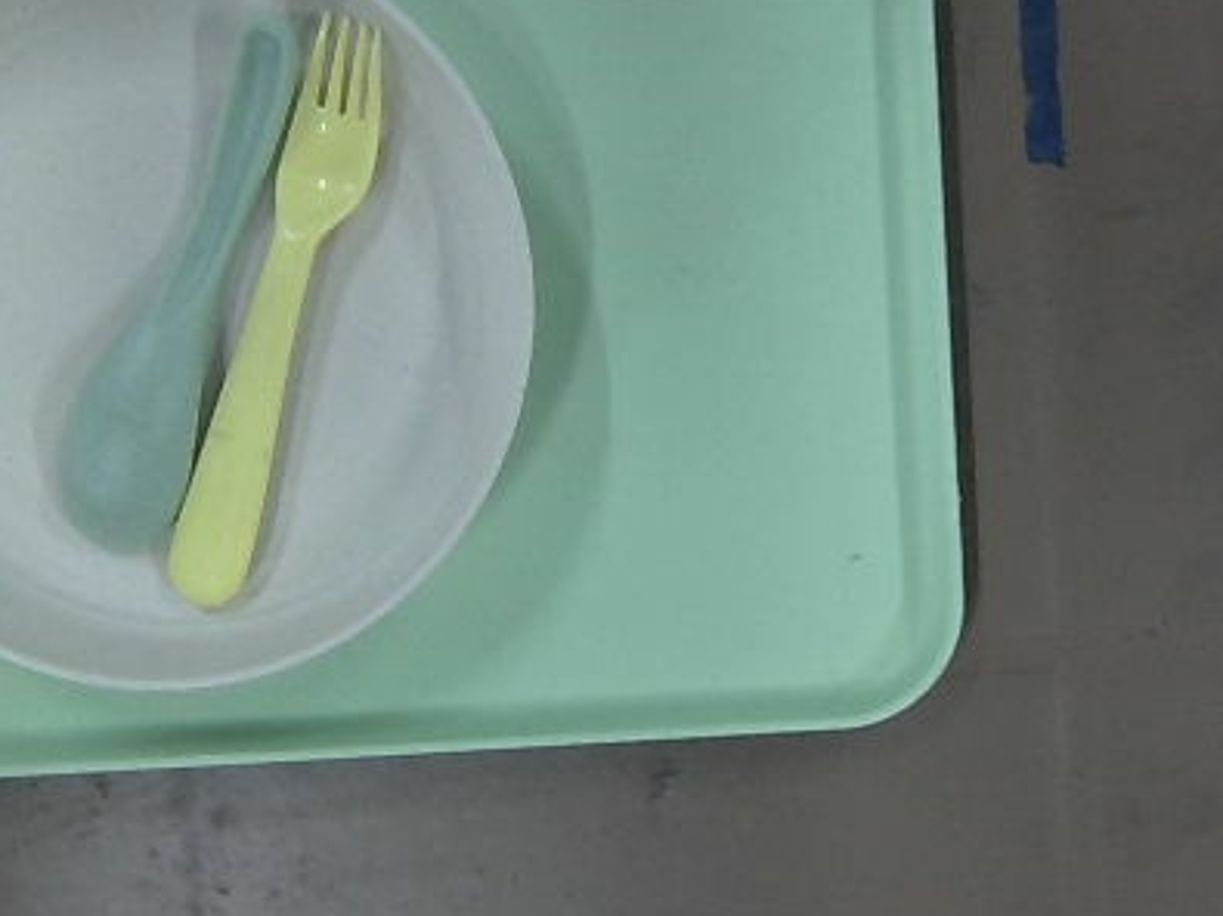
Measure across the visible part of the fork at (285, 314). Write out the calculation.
True span ≈ 15.7 cm
Edge pixels: (204, 604), (367, 23)
Span in the image = √((367 - 204)² + (604 - 23)²) = 603 px
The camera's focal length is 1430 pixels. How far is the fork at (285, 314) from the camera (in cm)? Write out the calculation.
Depth = focal length · true span / span in the image = 1430 · 15.7 / 603 = 37.2 cm
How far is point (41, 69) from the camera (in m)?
0.371
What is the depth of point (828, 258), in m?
0.381
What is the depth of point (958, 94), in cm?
37.9
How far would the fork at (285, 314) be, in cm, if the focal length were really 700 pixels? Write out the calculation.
Depth = focal length · true span / span in the image = 700 · 15.7 / 603 = 18.2 cm
